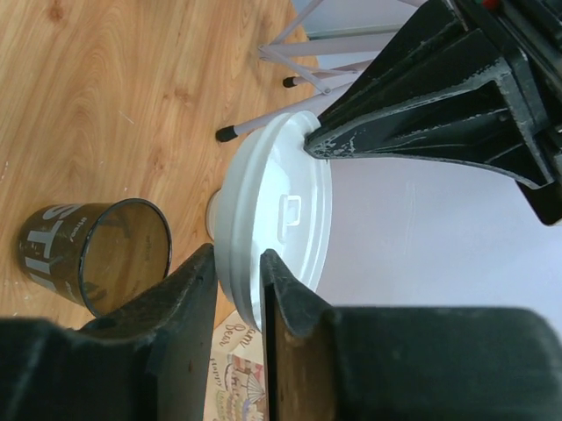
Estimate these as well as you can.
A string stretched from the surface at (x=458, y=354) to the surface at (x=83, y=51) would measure 363 millimetres.
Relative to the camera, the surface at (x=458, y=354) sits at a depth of 34 millimetres.
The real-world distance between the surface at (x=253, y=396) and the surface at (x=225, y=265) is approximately 433 millimetres.
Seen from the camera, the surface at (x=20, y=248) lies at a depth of 266 millimetres.
